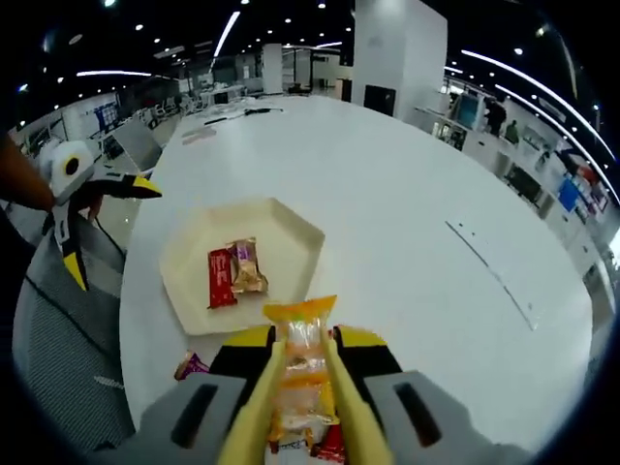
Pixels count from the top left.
<question>Is it the surface at (356, 241) or the surface at (343, 308) that's closer to the camera?</question>
<answer>surface at (343, 308)</answer>
<question>I'd like to know the distance between the surface at (446, 283) and the surface at (170, 244). (Unit: millimetres) No need to be exact. Digits only.</question>
<answer>389</answer>
<question>camera to the surface at (154, 146) distance pls
(Unit: millimetres) No need to be exact. Digits only.</question>
<answer>1128</answer>
<question>From the camera, how far is the surface at (446, 283) in millimetres? No need to be exact. Digits only.</question>
<answer>236</answer>
<question>Compute the depth of the surface at (170, 244) in camera coordinates. (Unit: millimetres) No need to be exact. Digits only.</question>
<answer>237</answer>
<question>The surface at (476, 253): less than 600 millimeters from camera? (Y/N)</question>
<answer>Y</answer>
<question>Is the surface at (400, 229) out past 200 millimeters from the camera? (Y/N)</question>
<answer>Y</answer>
